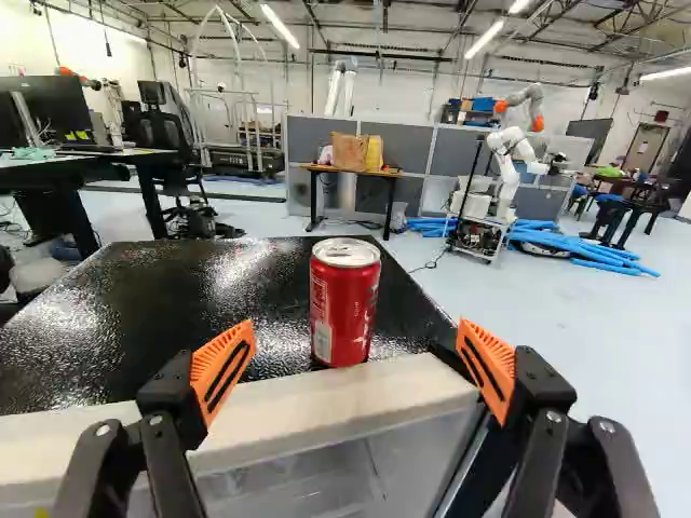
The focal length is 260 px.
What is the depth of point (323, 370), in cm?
22.3
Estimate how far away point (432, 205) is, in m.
3.116
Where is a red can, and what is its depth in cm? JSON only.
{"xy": [342, 309], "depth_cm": 19.7}
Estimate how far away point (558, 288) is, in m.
2.194
